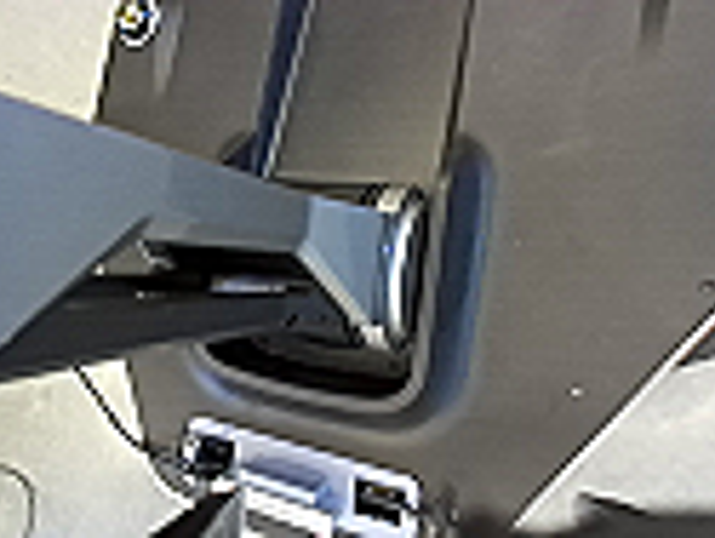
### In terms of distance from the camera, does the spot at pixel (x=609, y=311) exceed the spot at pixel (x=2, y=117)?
Yes.

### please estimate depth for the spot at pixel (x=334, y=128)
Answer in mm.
490 millimeters.

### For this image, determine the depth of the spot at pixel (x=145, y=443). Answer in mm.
504 millimeters.

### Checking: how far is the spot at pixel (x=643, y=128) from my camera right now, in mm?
369 millimeters.

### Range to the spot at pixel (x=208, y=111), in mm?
512 millimeters.

